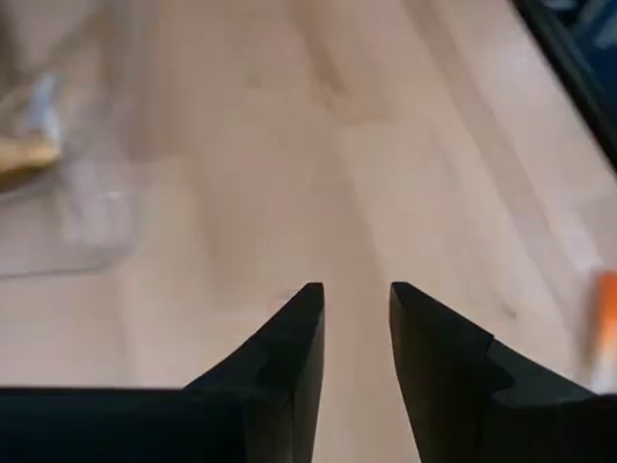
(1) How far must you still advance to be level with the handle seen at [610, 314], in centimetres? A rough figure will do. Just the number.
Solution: 12
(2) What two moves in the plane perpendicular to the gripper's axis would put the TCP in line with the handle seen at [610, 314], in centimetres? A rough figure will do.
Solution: right: 16; down: 8
